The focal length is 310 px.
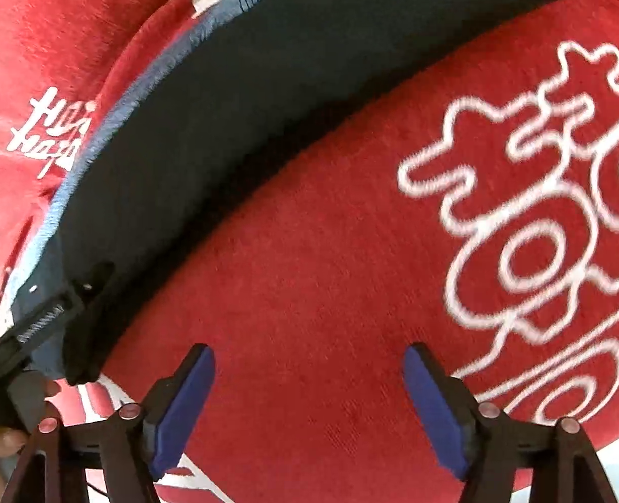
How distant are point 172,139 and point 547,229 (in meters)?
0.212

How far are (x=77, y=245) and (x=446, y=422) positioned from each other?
0.304m

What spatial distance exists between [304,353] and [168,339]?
94mm

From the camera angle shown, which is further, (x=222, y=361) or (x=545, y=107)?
(x=222, y=361)

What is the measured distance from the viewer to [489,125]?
4.36 inches

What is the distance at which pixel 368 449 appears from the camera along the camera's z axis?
126mm

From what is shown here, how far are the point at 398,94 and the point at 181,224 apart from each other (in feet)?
0.445

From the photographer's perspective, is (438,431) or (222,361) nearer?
(438,431)

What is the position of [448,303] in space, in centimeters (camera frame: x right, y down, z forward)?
(5.6, 2.1, 11.5)

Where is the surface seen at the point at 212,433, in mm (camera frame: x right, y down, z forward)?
(-60, 112, 162)

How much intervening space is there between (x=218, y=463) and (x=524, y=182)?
9.04 inches

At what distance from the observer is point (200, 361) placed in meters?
0.096

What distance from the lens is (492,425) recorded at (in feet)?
0.199

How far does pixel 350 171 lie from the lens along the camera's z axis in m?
0.135

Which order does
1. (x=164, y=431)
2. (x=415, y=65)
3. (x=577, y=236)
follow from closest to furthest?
(x=164, y=431) < (x=577, y=236) < (x=415, y=65)

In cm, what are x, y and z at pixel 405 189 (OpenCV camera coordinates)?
(4.0, -2.6, 12.5)

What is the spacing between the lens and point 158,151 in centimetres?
18.4

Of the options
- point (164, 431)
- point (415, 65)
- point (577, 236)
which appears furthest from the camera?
point (415, 65)

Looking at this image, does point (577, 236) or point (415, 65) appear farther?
point (415, 65)

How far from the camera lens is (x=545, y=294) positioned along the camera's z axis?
0.324 ft

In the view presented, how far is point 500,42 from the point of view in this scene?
0.351ft

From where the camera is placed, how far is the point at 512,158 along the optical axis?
0.106 metres

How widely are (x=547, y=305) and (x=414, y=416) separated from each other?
0.075 m
